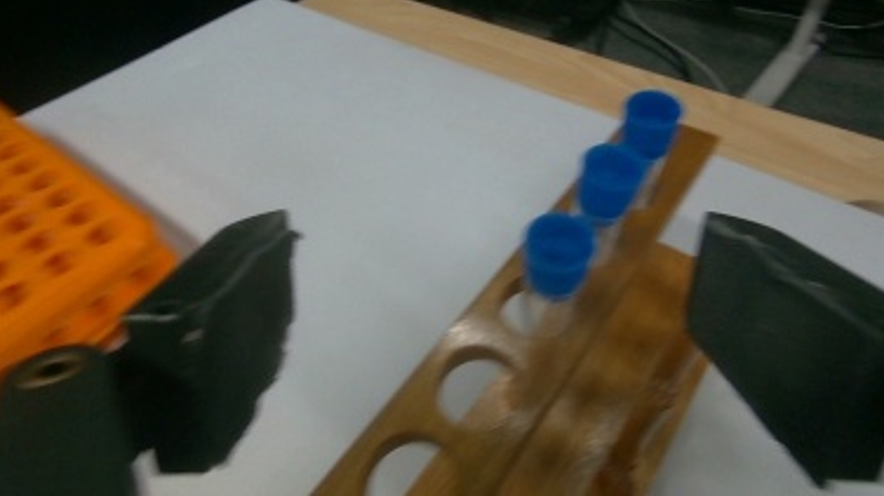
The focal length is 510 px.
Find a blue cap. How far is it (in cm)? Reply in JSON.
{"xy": [558, 248], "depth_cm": 11.8}
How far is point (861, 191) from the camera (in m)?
0.31
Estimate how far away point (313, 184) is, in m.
0.33
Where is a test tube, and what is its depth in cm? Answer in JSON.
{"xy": [614, 168], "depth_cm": 13.4}
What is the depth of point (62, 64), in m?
0.97
